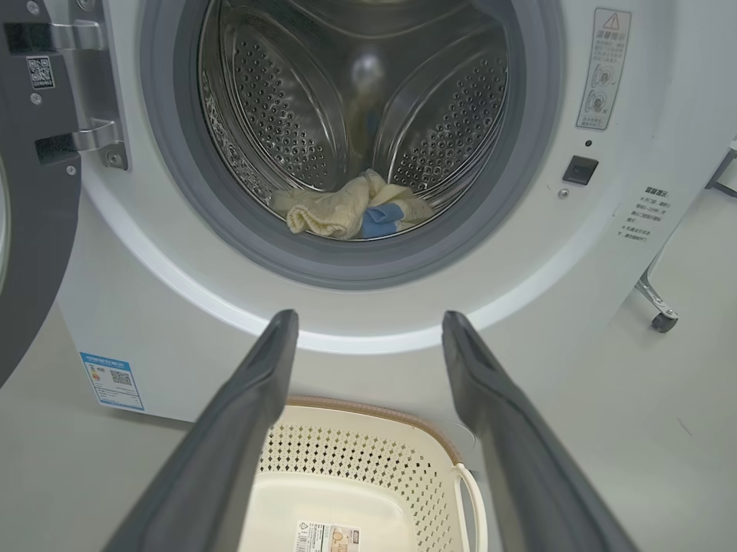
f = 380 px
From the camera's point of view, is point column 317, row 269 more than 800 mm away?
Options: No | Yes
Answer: No
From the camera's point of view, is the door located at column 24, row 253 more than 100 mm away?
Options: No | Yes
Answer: Yes
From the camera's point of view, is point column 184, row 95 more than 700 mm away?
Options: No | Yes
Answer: No
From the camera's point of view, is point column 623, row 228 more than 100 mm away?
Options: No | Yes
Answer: Yes
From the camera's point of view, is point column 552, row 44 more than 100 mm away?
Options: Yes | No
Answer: Yes
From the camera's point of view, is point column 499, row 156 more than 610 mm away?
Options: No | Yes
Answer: No
